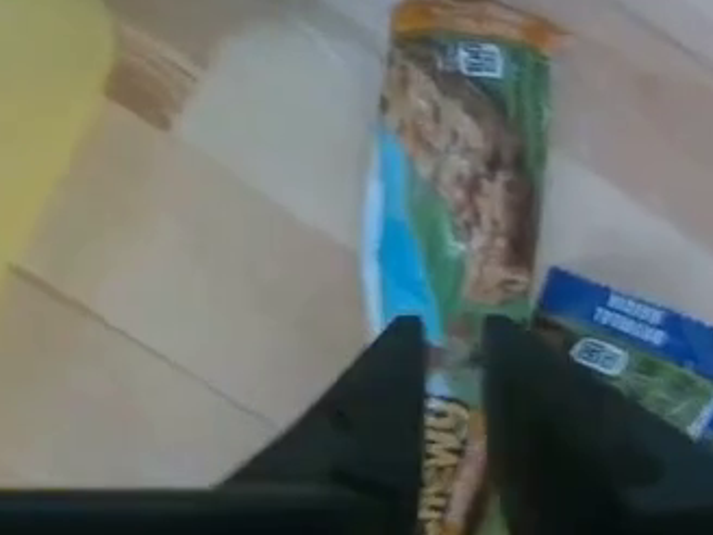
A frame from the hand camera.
[request] Is it true that the blue-wrapped bar at x=666, y=372 is anywhere but the left half of the image?
[reply] Yes.
[request] In the camera view, which side of the blue-wrapped bar at x=666, y=372, left or right, faces away from the gripper?
[reply] Right.
[request] If the camera pans left, will the green-and-orange wrapped bar at x=464, y=185 drift toward the middle of the frame?
[reply] No.
[request] To lose sight of the green-and-orange wrapped bar at x=464, y=185 as quickly as possible by panning, which way should the camera go, left or right?
[reply] Left.
